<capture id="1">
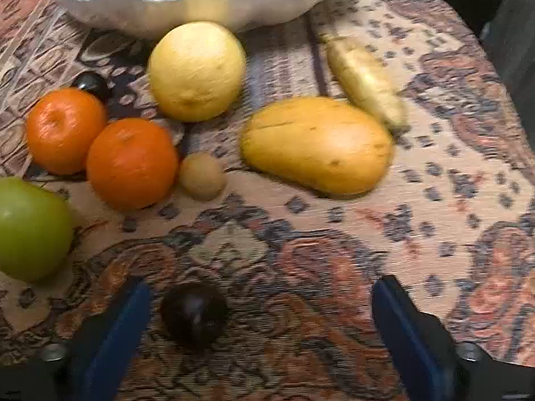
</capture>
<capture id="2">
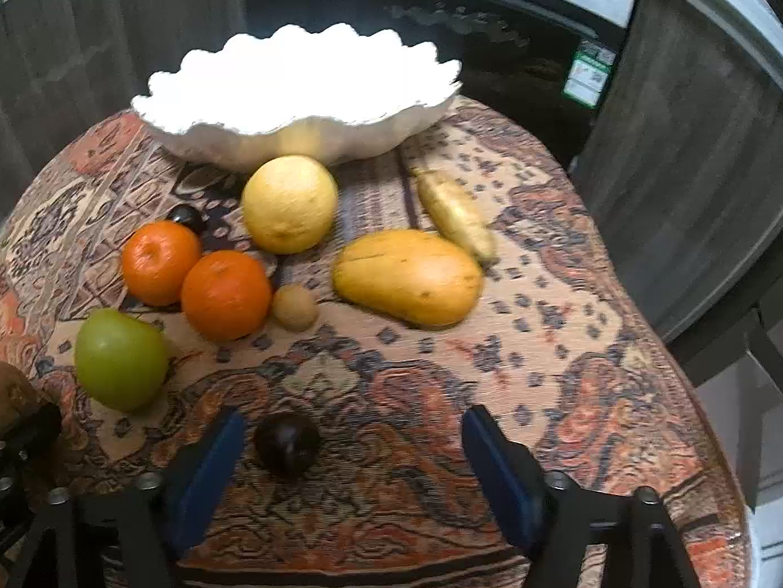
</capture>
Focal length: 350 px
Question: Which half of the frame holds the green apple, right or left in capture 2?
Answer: left

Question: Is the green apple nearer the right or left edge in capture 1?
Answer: left

